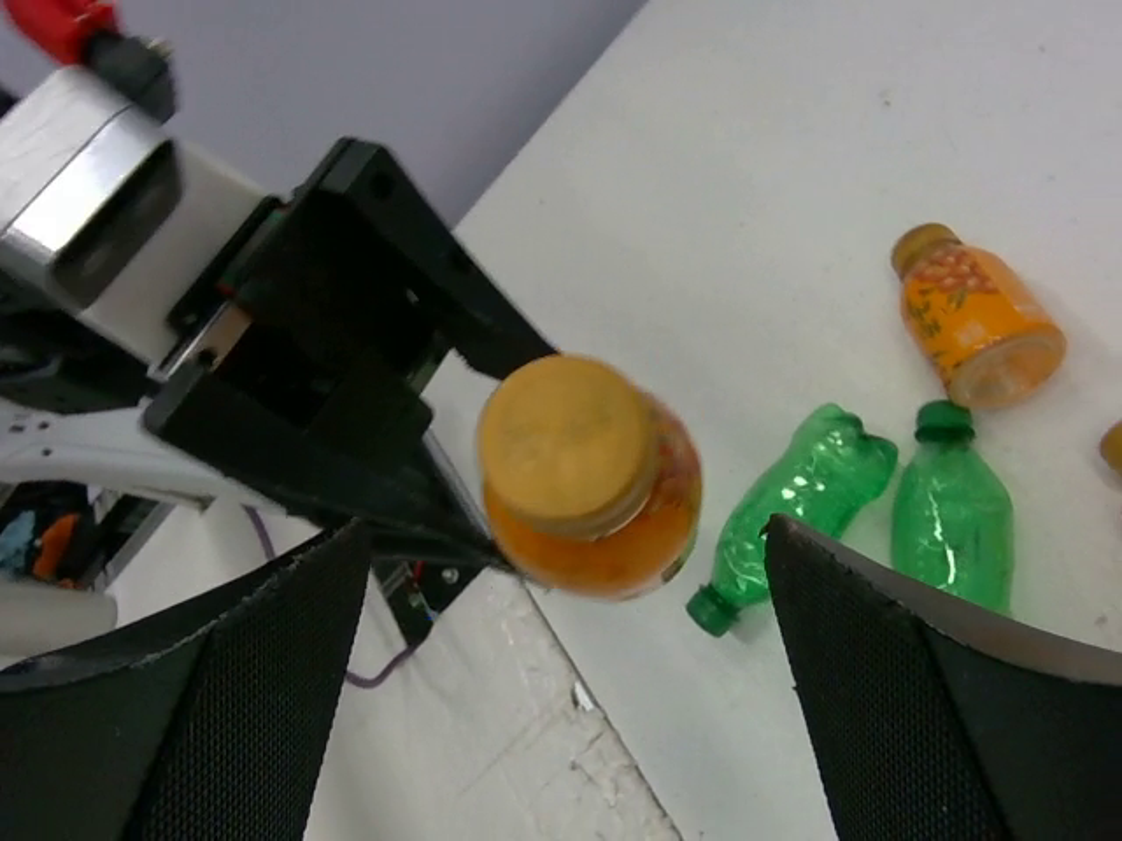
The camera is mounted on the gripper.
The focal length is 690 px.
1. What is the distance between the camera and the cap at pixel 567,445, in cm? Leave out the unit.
14.7
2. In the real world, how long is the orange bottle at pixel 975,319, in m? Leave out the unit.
0.123
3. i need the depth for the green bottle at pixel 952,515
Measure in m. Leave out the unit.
0.367
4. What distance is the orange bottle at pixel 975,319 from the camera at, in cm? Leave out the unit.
36.4
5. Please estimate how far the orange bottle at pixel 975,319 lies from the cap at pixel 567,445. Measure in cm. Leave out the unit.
31.1
